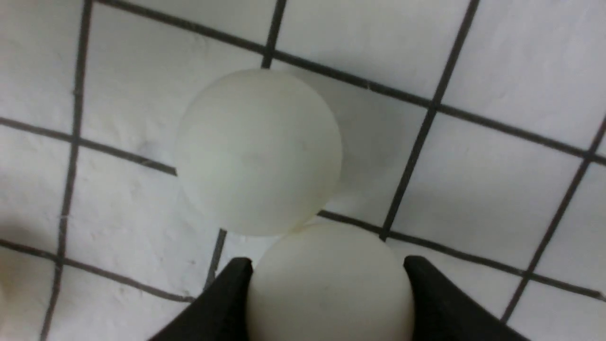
distance camera point (43, 166)
Tell me briefly. Maybe 0.126 m.
How far does the camera sit from point (452, 250)? Tell me briefly. The depth is 0.131 m.
Measure the grid cloth @ (497, 189) to point (172, 238), straight line. Tell me briefly. Around 0.098 m, point to point.
Looking at this photo, what's the depth of the grid cloth @ (497, 189)? Tell me briefly. Looks like 0.126 m.
what depth is point (405, 202) at
Tell me briefly. 0.127 m or so.
